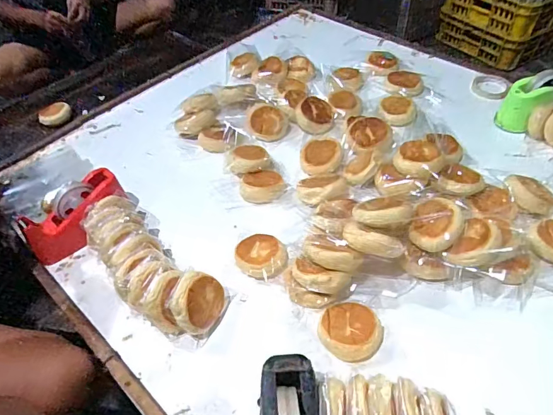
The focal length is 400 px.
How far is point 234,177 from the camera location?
0.93 metres

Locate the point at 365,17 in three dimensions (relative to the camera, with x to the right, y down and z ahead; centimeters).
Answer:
(44.9, -96.0, 203.5)

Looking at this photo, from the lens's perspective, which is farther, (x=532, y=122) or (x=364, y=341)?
(x=532, y=122)

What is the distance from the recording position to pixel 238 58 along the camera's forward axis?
1.25 meters

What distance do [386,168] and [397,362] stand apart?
396 mm

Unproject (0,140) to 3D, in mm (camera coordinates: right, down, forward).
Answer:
(-898, -219, 1311)

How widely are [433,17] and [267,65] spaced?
1082 millimetres

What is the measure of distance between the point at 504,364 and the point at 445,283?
0.15 meters

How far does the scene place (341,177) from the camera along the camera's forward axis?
0.86m

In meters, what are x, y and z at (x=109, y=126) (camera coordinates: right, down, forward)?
(-0.452, -0.219, 1.089)

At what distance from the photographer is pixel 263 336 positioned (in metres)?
0.68

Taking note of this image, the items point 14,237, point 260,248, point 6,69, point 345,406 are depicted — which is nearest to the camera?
point 345,406

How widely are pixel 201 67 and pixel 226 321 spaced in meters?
0.86

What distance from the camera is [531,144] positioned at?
97.2cm

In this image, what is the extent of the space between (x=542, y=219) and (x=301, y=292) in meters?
0.48

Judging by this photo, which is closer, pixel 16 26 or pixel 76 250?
pixel 76 250

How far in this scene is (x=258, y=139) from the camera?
1.00 m

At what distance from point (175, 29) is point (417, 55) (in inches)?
40.52

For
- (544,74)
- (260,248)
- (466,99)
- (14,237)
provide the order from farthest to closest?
1. (466,99)
2. (544,74)
3. (14,237)
4. (260,248)

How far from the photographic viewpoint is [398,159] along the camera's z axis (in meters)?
0.82

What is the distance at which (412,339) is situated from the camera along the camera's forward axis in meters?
0.66

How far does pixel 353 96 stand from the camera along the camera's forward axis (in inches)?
42.10

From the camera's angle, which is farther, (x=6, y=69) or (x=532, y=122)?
(x=6, y=69)
